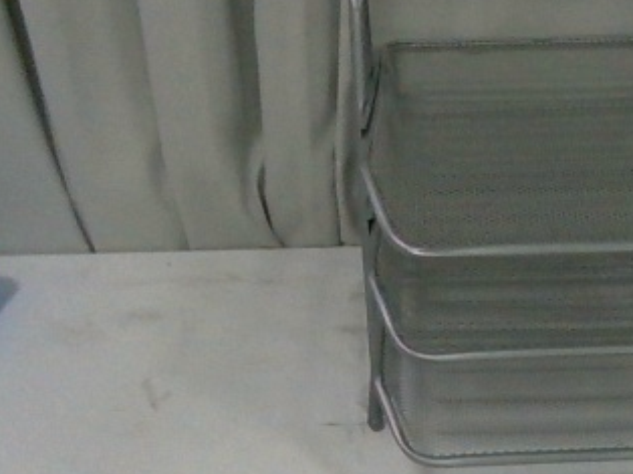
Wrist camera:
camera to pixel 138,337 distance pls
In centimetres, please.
65.0 cm
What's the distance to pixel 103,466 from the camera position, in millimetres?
522 mm
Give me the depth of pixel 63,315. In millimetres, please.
694 mm
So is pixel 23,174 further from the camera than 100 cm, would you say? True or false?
False
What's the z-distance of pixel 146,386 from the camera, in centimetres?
58.8 cm
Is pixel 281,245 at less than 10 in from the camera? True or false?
False
